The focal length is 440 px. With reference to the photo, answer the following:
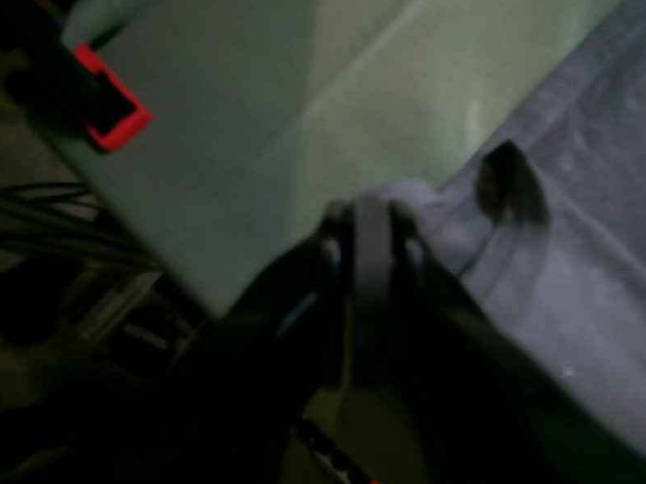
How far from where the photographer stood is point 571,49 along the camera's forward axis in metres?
0.21

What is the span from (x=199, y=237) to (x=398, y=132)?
0.11 metres

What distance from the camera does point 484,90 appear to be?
0.690 ft

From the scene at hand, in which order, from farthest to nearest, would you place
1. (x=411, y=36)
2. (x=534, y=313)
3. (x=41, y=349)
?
(x=41, y=349) → (x=411, y=36) → (x=534, y=313)

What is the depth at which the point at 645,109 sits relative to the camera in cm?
19.7

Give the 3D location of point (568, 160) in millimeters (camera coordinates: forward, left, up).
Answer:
(197, -114, 38)

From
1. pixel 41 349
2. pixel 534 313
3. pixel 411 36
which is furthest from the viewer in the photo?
pixel 41 349

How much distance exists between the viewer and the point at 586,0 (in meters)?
0.21

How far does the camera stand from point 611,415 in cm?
17.0

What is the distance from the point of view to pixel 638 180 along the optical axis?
7.51 inches

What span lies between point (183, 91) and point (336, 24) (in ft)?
0.28

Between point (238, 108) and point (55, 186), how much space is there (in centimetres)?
102.6

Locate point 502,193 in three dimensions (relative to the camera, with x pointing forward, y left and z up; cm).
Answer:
(19.7, -8.2, 2.2)

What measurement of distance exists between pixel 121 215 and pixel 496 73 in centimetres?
19.4

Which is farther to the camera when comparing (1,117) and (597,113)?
(1,117)

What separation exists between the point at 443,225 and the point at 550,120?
0.07 meters

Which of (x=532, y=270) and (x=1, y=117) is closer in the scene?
(x=532, y=270)

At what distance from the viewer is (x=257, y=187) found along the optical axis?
0.705 feet

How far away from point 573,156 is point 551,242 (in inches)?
1.71

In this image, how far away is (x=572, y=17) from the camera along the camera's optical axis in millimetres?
212

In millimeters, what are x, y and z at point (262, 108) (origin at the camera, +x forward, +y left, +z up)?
(224, 29, 66)

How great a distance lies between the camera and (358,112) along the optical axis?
0.22m
